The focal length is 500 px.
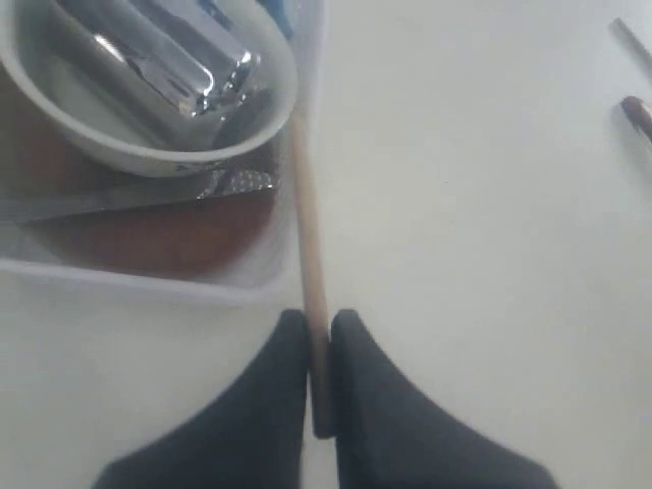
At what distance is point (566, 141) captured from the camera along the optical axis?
366mm

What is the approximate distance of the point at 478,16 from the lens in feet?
1.272

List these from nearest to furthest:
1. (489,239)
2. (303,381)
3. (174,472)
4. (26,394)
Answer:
1. (174,472)
2. (303,381)
3. (26,394)
4. (489,239)

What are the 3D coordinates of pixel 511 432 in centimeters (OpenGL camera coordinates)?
(10.6, -11.9, -28.6)

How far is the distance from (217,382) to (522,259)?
0.666 ft

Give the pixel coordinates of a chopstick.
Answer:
[309,245]

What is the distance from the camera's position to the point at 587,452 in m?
0.291

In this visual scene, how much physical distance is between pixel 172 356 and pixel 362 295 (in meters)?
0.110

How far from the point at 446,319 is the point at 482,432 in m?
0.064

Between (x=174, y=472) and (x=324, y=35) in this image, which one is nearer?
(x=174, y=472)

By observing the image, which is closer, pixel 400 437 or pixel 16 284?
pixel 400 437

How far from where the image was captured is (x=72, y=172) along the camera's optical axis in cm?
24.5

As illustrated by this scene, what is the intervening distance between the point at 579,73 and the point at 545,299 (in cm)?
18.6

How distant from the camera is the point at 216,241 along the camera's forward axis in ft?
0.873

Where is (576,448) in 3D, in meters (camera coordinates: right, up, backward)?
(0.144, -0.130, -0.290)

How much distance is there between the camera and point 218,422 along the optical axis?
0.226ft

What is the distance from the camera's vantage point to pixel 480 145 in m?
0.350

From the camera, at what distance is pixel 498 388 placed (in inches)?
11.56
